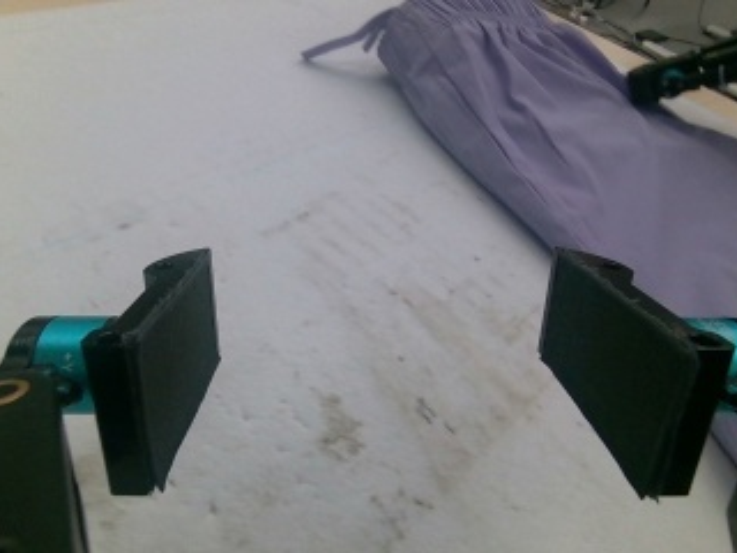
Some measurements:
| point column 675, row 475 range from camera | 8 centimetres |
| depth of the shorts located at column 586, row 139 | 31 centimetres |
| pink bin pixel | no pink bin visible |
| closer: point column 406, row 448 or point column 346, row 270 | point column 406, row 448 |
